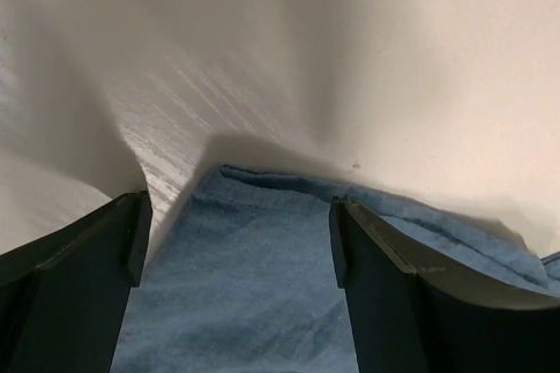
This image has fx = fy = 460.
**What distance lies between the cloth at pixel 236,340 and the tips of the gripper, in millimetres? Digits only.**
88

